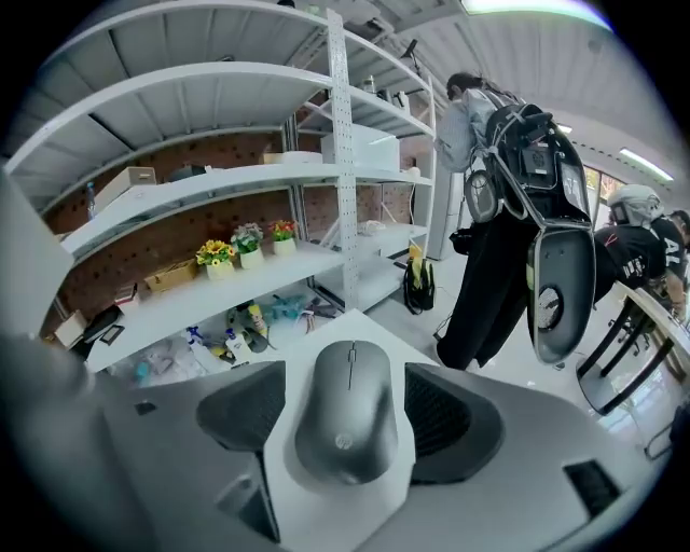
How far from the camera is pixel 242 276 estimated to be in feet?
2.220

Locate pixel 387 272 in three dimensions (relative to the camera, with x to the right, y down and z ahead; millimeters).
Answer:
(409, -93, 1516)

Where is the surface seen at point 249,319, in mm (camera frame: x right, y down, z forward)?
(-645, 256, 1008)

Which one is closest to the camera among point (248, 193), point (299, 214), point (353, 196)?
point (353, 196)

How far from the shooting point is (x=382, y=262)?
1702mm

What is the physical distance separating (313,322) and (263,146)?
1.256 metres

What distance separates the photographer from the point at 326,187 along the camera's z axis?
130.2 centimetres

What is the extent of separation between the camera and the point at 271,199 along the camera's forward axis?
1070 millimetres

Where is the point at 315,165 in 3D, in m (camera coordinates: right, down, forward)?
(-0.115, -0.461, 0.560)

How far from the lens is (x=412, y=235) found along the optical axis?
1193mm

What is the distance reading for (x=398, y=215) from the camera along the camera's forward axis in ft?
6.882

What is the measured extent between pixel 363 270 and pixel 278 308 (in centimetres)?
89.2

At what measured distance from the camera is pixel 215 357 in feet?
2.292

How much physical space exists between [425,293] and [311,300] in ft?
2.979

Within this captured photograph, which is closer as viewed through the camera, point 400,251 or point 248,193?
point 248,193

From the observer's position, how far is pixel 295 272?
0.697 m

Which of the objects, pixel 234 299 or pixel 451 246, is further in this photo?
pixel 451 246

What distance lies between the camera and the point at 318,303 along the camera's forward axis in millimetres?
1158

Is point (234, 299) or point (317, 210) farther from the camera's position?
point (317, 210)

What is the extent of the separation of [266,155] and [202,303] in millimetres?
833

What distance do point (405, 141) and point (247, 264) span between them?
7.624 feet

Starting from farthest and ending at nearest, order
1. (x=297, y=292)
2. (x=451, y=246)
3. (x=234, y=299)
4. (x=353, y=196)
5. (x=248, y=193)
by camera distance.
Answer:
(x=451, y=246) > (x=297, y=292) > (x=248, y=193) > (x=353, y=196) > (x=234, y=299)

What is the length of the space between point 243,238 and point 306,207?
74.3cm
